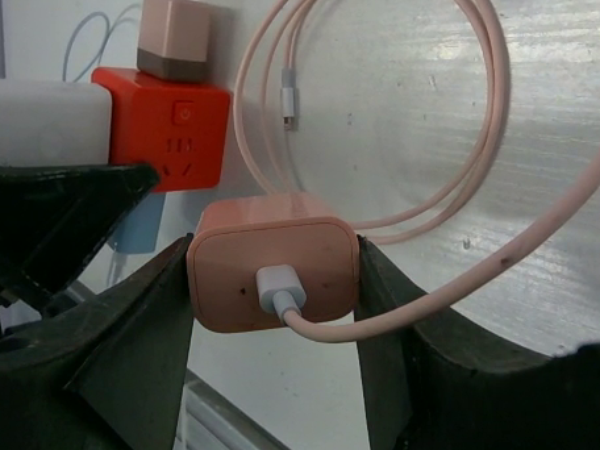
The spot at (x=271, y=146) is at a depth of 27 cm.
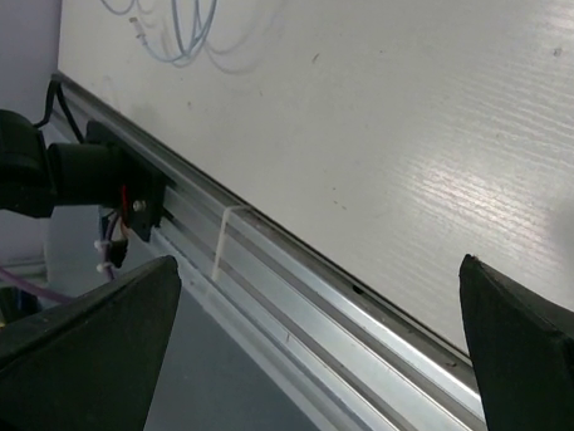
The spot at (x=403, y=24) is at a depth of 24 cm.
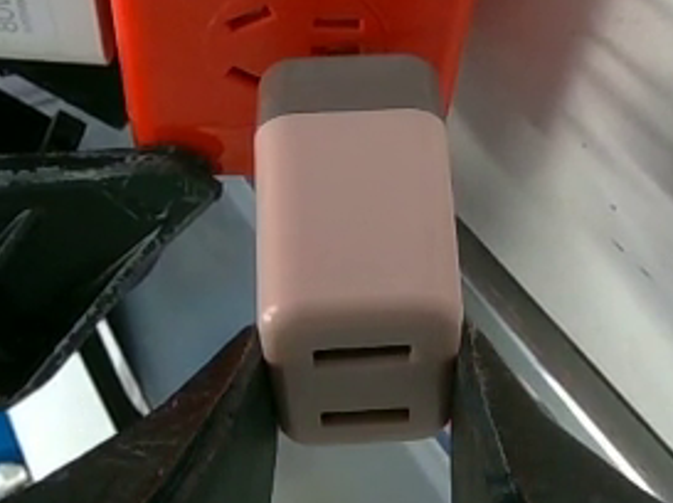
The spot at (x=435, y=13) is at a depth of 16 cm.
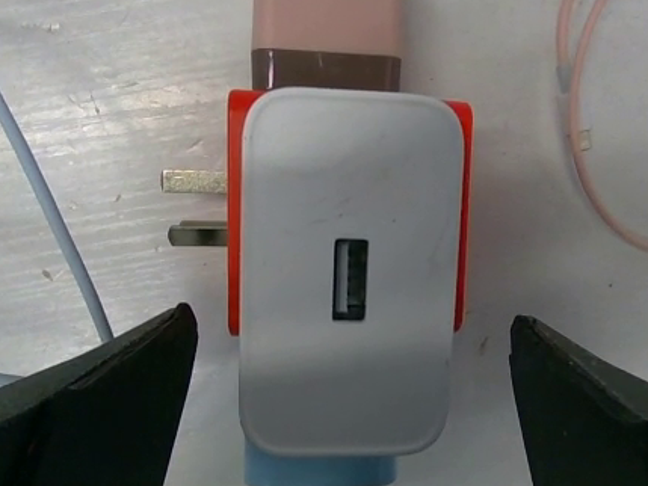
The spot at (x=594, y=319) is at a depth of 21 cm.
